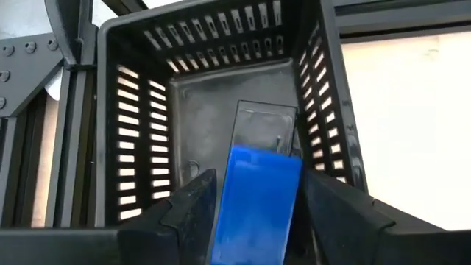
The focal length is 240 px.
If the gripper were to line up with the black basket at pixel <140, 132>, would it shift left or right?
left
